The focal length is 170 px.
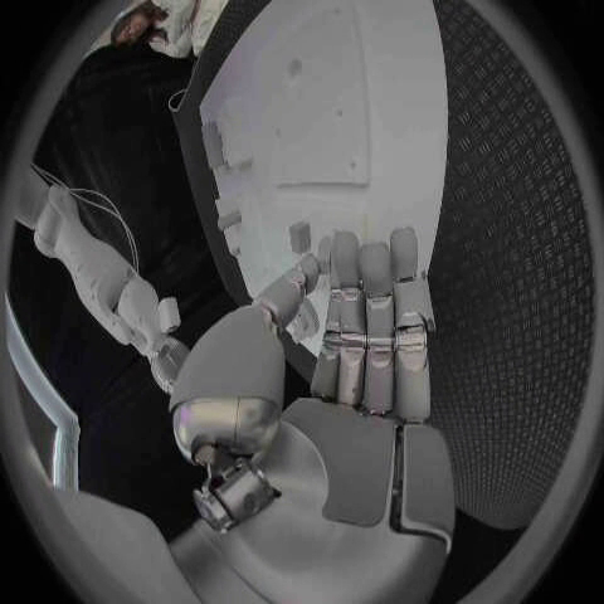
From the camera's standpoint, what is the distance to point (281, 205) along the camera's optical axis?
0.181 meters

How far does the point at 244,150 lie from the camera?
0.177 metres

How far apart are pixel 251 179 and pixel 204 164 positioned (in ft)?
0.853

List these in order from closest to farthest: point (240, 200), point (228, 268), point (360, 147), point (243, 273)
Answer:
point (360, 147) → point (240, 200) → point (243, 273) → point (228, 268)

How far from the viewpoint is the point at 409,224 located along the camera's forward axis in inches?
4.03

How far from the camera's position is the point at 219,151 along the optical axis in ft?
0.667

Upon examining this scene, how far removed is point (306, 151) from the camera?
122 mm

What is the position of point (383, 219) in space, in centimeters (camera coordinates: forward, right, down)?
(11.3, 5.9, -4.9)

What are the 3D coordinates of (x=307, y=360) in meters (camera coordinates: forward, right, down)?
(0.367, 0.007, 0.105)

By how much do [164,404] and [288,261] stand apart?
121.0 centimetres

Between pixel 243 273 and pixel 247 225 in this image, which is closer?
pixel 247 225

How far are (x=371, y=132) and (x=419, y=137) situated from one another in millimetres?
32

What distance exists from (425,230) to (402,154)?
0.144ft

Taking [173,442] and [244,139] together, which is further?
[173,442]

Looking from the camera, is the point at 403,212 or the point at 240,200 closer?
the point at 403,212

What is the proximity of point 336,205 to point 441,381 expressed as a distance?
0.169 m

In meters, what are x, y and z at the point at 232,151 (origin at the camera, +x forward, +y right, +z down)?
(0.192, -0.102, -0.170)

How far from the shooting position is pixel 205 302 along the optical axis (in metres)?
1.447

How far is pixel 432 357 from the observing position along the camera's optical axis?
0.428 ft

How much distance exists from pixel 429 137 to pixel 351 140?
0.051 m

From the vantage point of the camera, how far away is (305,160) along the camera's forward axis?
0.416 feet

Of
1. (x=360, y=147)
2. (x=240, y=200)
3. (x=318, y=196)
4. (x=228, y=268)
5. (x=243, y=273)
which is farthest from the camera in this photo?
(x=228, y=268)

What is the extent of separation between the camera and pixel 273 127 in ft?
0.432
